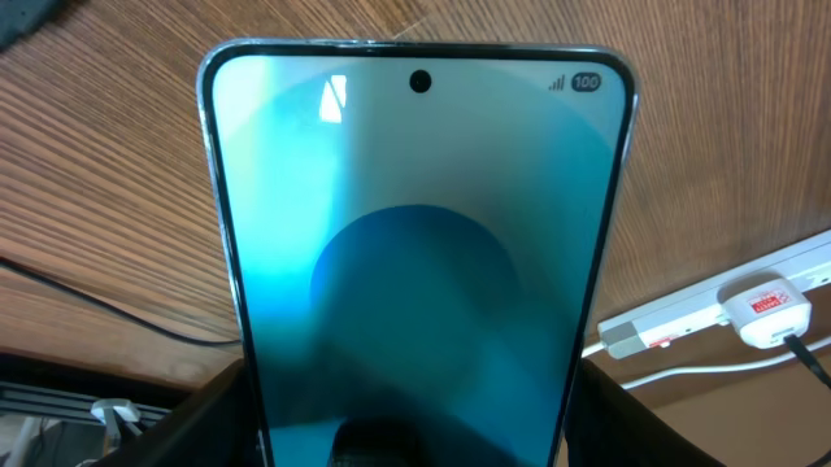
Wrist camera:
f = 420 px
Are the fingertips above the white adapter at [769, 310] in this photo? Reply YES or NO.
NO
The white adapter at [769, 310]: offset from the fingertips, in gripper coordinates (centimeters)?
26.6 cm to the right, 11.7 cm down and 18.6 cm forward
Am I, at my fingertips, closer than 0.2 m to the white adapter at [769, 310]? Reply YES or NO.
NO
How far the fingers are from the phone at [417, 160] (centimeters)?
5.2 cm
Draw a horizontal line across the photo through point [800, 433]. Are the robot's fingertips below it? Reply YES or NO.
NO
